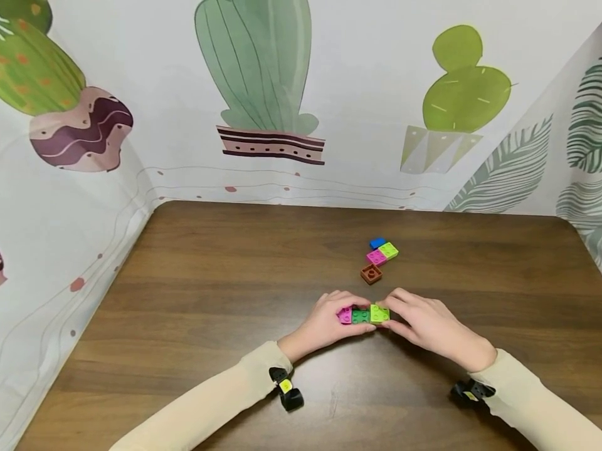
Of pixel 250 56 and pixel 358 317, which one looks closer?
pixel 250 56

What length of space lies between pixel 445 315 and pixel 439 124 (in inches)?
13.01

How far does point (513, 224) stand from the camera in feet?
2.10

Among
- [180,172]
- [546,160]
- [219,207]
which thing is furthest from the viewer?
[219,207]

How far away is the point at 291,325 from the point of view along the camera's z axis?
1.808 ft

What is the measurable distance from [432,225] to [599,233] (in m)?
0.34

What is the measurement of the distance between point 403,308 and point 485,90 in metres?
0.37

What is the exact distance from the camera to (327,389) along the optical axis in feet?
1.55

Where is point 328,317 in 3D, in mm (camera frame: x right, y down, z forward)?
(46, 167, 478)

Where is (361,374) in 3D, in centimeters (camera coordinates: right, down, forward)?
(10.0, 27.3, 47.8)

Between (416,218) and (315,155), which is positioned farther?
(416,218)

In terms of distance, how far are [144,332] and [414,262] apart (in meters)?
0.53

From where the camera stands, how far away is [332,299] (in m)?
0.50

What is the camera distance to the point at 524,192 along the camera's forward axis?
0.58m

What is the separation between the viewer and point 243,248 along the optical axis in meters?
0.67

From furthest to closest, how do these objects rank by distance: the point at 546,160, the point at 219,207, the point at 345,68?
the point at 219,207, the point at 546,160, the point at 345,68

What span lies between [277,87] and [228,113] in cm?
10.2

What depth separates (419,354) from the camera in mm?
485

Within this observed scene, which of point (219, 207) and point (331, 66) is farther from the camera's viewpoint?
point (219, 207)

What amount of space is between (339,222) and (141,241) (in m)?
0.44

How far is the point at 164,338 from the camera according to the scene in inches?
22.00

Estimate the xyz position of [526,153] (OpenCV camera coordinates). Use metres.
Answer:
(0.405, -0.146, 0.480)

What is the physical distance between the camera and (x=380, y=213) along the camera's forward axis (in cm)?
69.9
